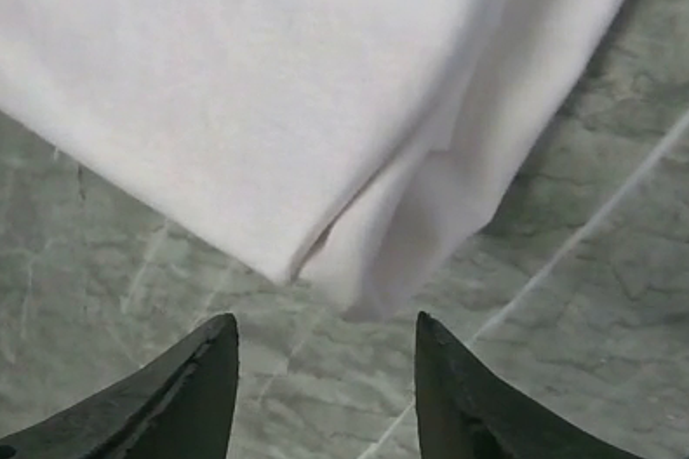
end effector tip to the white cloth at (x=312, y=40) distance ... 2.4 inches
